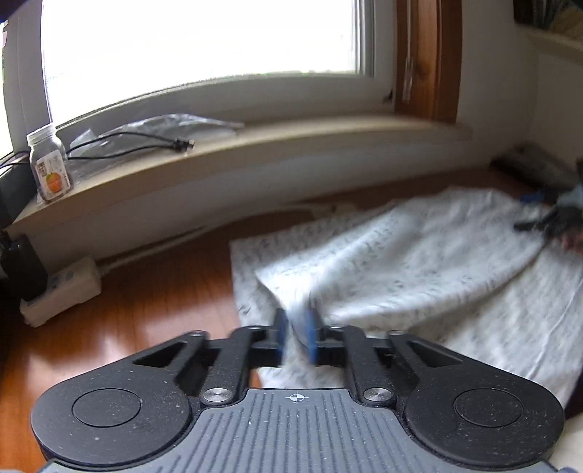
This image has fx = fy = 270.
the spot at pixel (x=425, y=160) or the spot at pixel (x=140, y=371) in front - The spot at pixel (x=140, y=371)
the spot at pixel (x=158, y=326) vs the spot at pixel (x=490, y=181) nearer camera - The spot at pixel (x=158, y=326)
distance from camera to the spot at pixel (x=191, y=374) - 7.4 cm
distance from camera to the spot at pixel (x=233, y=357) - 7.9 cm
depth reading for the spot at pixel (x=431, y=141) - 41.7 cm
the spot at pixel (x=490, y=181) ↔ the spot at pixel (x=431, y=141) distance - 24.1 cm
